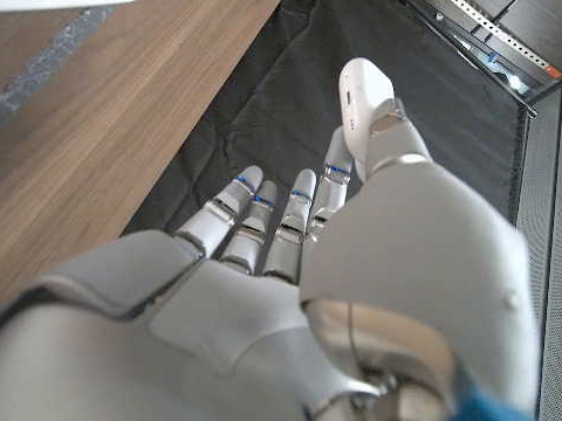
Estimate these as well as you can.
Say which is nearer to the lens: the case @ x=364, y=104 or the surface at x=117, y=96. I'd say the case @ x=364, y=104.
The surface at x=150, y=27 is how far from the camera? Somewhere near 0.296 metres.
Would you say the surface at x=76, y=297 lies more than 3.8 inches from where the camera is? no
